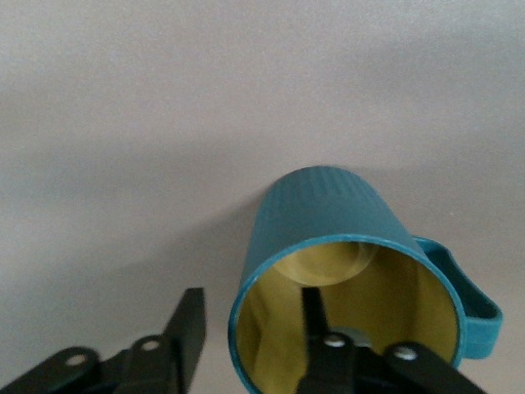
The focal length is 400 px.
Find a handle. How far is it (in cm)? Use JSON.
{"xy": [483, 313], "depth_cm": 16.4}
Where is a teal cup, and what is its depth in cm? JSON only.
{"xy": [392, 285], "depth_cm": 18.5}
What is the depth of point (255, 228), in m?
0.178
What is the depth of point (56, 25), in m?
0.193
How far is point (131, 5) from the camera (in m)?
0.191
